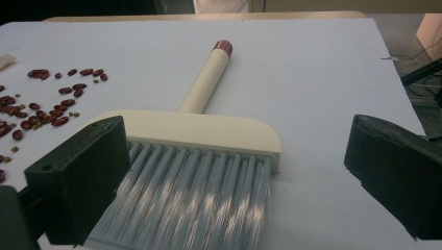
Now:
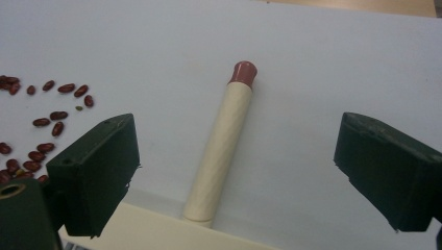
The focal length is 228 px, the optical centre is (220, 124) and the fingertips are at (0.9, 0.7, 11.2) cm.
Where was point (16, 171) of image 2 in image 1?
[43, 116]
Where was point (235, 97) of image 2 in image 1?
[215, 58]
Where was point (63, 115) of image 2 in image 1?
[82, 86]
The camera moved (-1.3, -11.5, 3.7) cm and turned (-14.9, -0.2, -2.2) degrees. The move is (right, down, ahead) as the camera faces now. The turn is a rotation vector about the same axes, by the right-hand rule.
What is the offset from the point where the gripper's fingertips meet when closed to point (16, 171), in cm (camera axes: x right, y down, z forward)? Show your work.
In image 1: (43, 116)
Lens distortion: small
Without the rotation = (43, 116) rotated by (14.9, 0.2, 2.2) degrees = (37, 48)
Shift in y = 48 - 171 = -123 px
Pixels from centre = 48 - 124 = -76 px
Depth = (focal length * move down - pixels from centre * move ahead) / shift = (228 * (-11.5) - (-76) * 3.7) / (-123) = (-2622 - (-281.2)) / (-123) = -2340.8 / (-123) = 19.0 cm
Right of the camera ≈ -17.3 cm
Down from the camera ≈ 3.9 cm
Offset = (right, down, depth) - fingertips = (-17.3, 3.9, 19.0) - (0.9, 0.7, 11.2) = (-18.2, 3.2, 7.8) cm
Between the fingers? no
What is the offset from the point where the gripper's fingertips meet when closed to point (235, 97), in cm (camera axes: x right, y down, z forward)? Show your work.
In image 1: (215, 58)
Lens distortion: small
Without the rotation = (215, 58) rotated by (14.9, 0.2, 2.2) degrees = (219, -13)
Shift in y = -13 - 97 = -110 px
Pixels from centre = -13 - 124 = -137 px
Depth = (focal length * move down - pixels from centre * move ahead) / shift = (228 * (-11.5) - (-137) * 3.7) / (-110) = (-2622 - (-506.9)) / (-110) = -2115.1 / (-110) = 19.2 cm
Right of the camera = (x - centre x) * depth / focal length = (235 - 220) * 19.2 / 228 = 1.3 cm
Down from the camera = (y - centre y) * depth / focal length = (97 - 124) * 19.2 / 228 = -2.3 cm
Offset = (right, down, depth) - fingertips = (1.3, -2.3, 19.2) - (0.9, 0.7, 11.2) = (0.4, -3.0, 8.0) cm
Between the fingers? no
